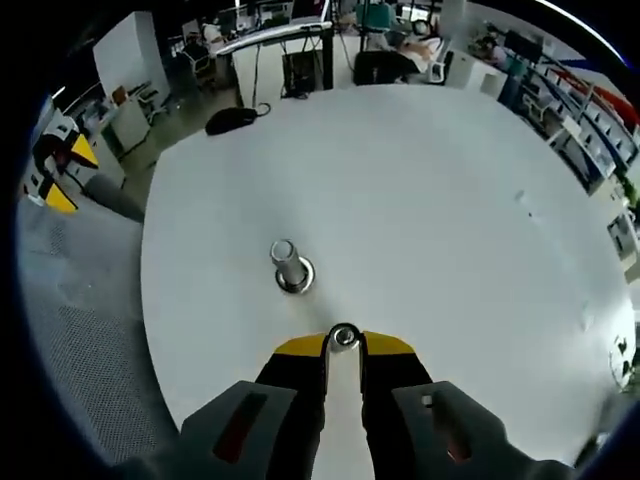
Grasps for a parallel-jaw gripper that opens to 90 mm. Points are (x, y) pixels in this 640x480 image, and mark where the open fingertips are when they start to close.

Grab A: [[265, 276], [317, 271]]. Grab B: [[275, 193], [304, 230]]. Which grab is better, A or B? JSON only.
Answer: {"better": "A", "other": "misses"}

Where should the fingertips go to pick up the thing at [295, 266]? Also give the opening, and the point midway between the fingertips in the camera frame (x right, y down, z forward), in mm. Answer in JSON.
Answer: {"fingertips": [[267, 279], [313, 257]], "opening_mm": 41, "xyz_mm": [-38, 22, 166]}

